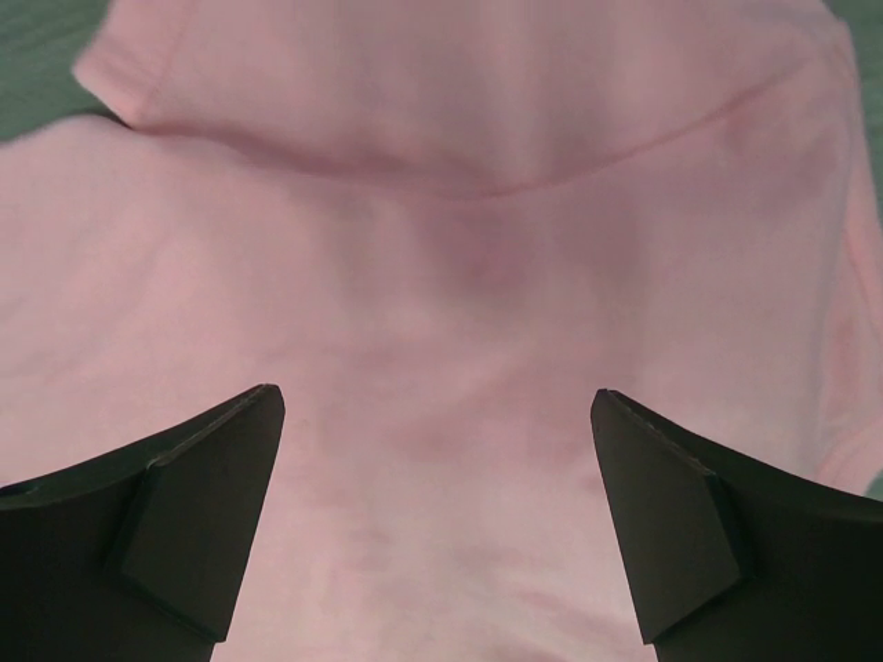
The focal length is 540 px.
Q: Identify whether the stitched hem at (x=124, y=68) is left or right of the gripper in the image.
A: left
Q: Along the gripper's pointing direction, how far is the fingertip plane from the pink cloth at (x=446, y=219)? Don't use digits.
A: seven centimetres
Q: How far past the fingertips, in the pointing direction, is the stitched hem at (x=124, y=68)? Don't use digits.
A: twelve centimetres
